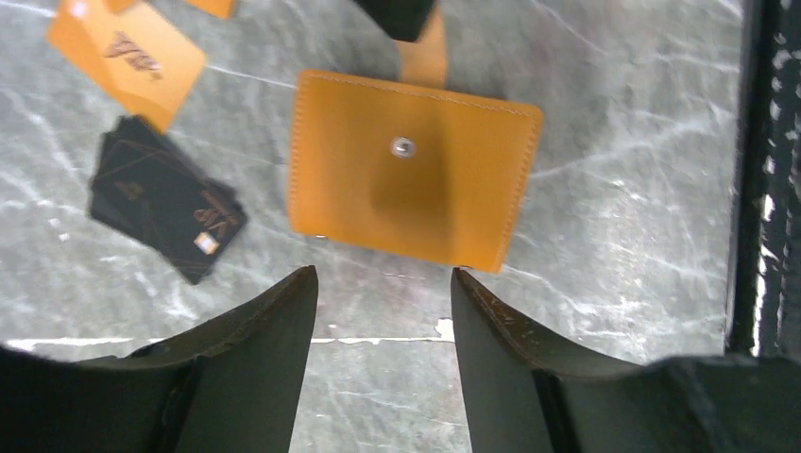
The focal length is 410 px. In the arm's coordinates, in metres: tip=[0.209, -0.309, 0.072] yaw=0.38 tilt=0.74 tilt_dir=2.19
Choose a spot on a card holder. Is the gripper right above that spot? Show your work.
Card holder: at (416, 165)
Spot straight below the gripper: (405, 251)
Error right in the image ≈ 0.006 m
Error up in the image ≈ 0.040 m
Image right, in the arm's axes = (cos(yaw), sin(yaw)) = (cos(0.38), sin(0.38)) = (0.929, 0.371)
Image up, in the arm's axes = (-sin(yaw), cos(yaw)) = (-0.371, 0.929)
Move = error right × image right + error up × image up = 0.006 × (0.929, 0.371) + 0.040 × (-0.371, 0.929) = (-0.009, 0.039) m
New position = tip + move = (0.209, -0.309) + (-0.009, 0.039) = (0.200, -0.270) m
Distance to move = √((-0.009)² + 0.039²) = 0.040 m
Lined up (within 0.02 m)? 0.040 ≥ 0.02, so no
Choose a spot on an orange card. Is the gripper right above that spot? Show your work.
Orange card: at (127, 57)
Spot straight below the gripper: (405, 251)
Error right in the image ≈ -0.155 m
Error up in the image ≈ 0.094 m
Image right, in the arm's axes = (cos(yaw), sin(yaw)) = (cos(0.38), sin(0.38)) = (0.929, 0.371)
Image up, in the arm's axes = (-sin(yaw), cos(yaw)) = (-0.371, 0.929)
Move = error right × image right + error up × image up = -0.155 × (0.929, 0.371) + 0.094 × (-0.371, 0.929) = (-0.179, 0.030) m
New position = tip + move = (0.209, -0.309) + (-0.179, 0.030) = (0.030, -0.279) m
Distance to move = √((-0.179)² + 0.030²) = 0.181 m
Lined up (within 0.02 m)? 0.181 ≥ 0.02, so no
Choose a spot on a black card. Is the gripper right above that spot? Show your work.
Black card: at (165, 198)
Spot straight below the gripper: (405, 251)
Error right in the image ≈ -0.139 m
Error up in the image ≈ 0.019 m
Image right, in the arm's axes = (cos(yaw), sin(yaw)) = (cos(0.38), sin(0.38)) = (0.929, 0.371)
Image up, in the arm's axes = (-sin(yaw), cos(yaw)) = (-0.371, 0.929)
Move = error right × image right + error up × image up = -0.139 × (0.929, 0.371) + 0.019 × (-0.371, 0.929) = (-0.136, -0.034) m
New position = tip + move = (0.209, -0.309) + (-0.136, -0.034) = (0.073, -0.343) m
Distance to move = √((-0.136)² + (-0.034)²) = 0.140 m
Lined up (within 0.02 m)? 0.140 ≥ 0.02, so no
